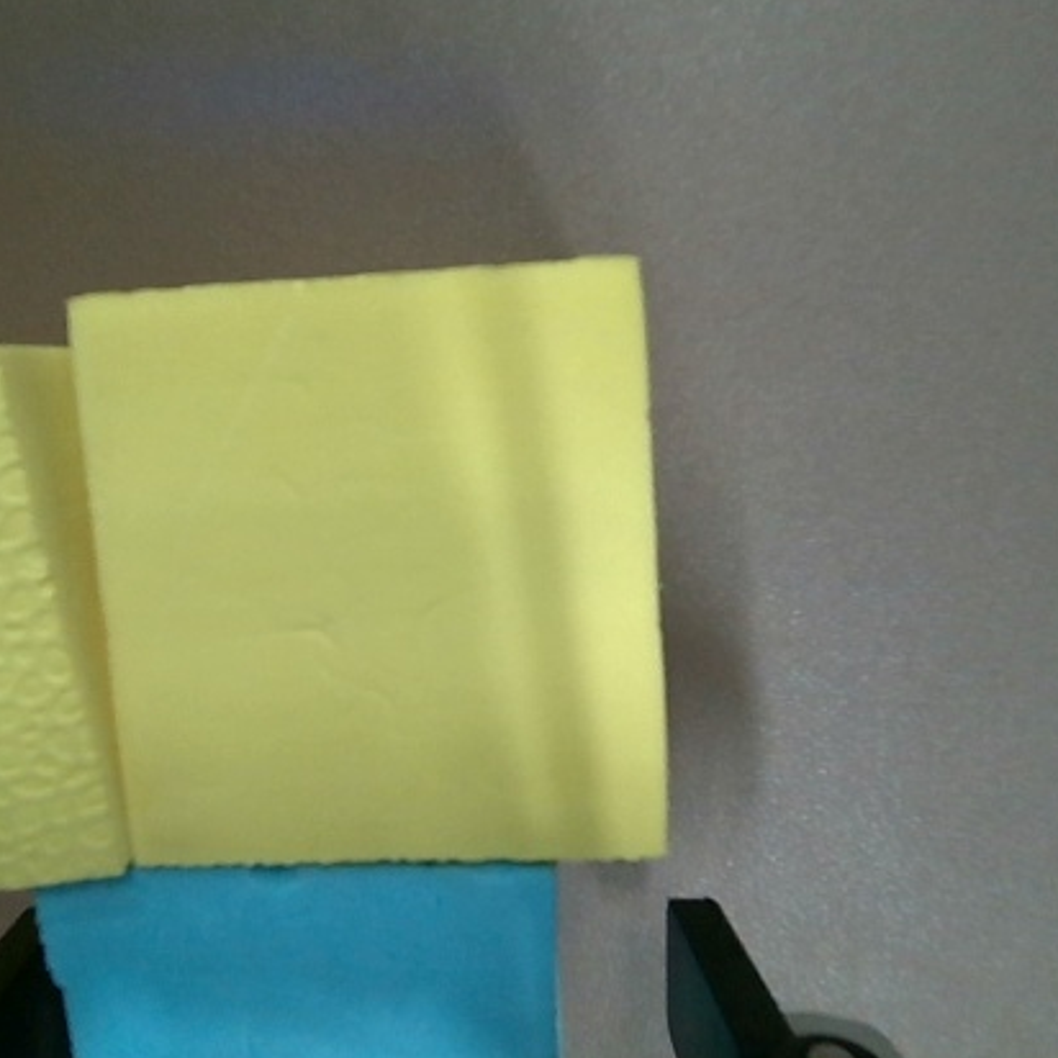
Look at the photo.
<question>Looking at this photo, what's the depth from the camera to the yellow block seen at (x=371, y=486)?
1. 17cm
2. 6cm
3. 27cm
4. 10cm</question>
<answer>4</answer>
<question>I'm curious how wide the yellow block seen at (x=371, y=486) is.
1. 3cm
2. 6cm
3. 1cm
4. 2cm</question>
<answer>2</answer>
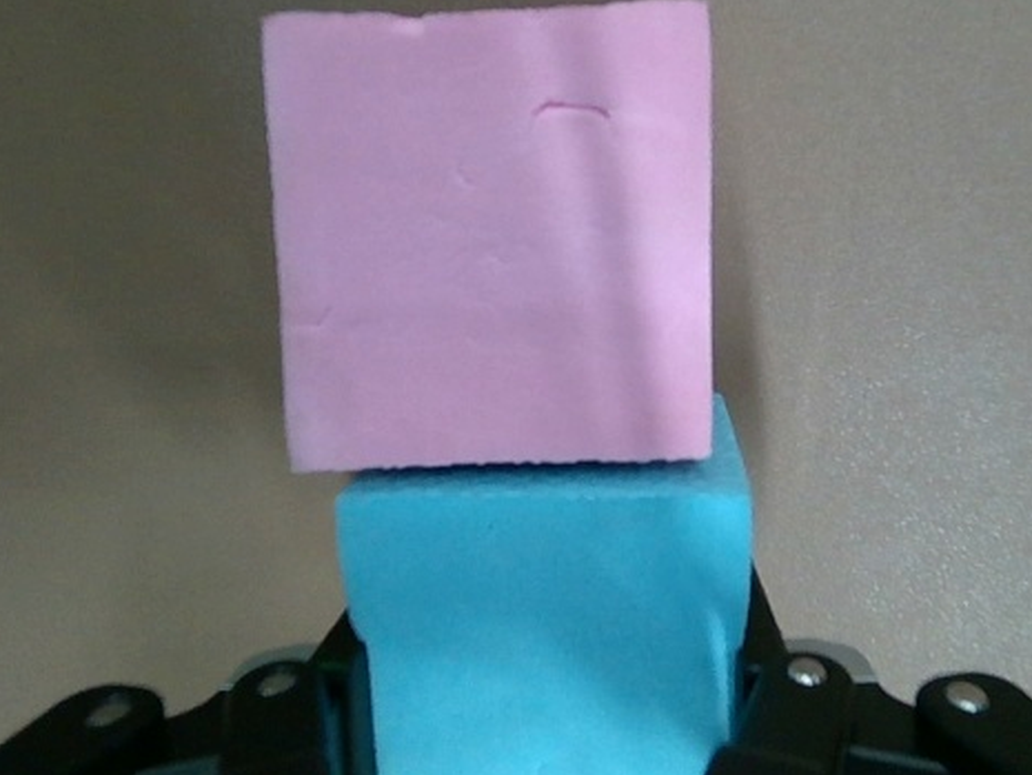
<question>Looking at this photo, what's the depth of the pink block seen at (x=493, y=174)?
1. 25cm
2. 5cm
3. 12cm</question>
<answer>3</answer>
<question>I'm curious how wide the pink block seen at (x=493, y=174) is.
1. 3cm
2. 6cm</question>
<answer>2</answer>
